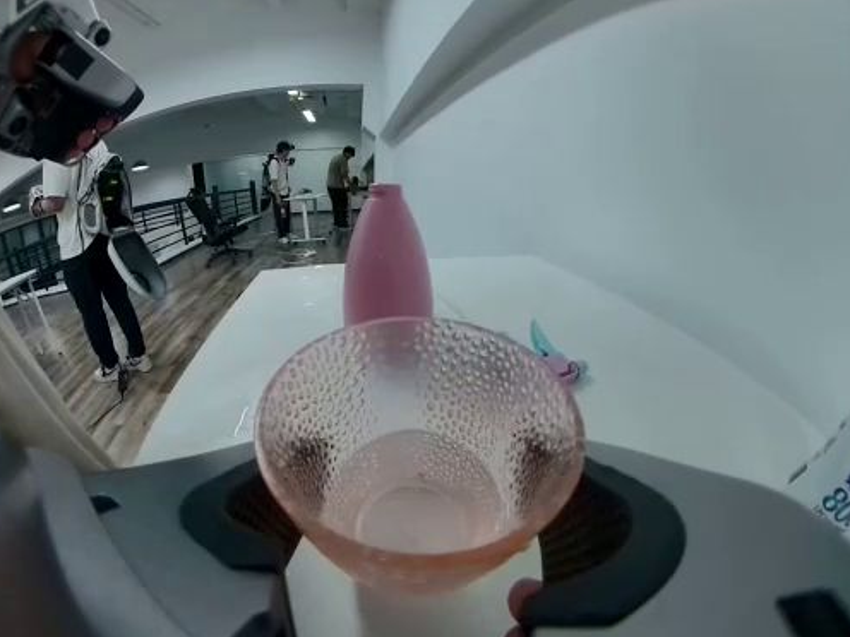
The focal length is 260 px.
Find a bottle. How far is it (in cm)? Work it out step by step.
Location: (386, 281)
Edge pixels: (348, 256), (423, 247)
Size in the image = sqrt((423 - 348)^2 + (256 - 247)^2) = 76 px
Real size: about 6.1 cm
Distance from the camera = focal length * real size / size in the image = 260 * 6.1 / 76 = 20.9 cm
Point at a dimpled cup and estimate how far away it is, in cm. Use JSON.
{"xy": [420, 449], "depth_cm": 9.8}
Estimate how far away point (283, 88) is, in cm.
219.7
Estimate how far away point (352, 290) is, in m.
0.21
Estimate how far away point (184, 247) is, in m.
3.44
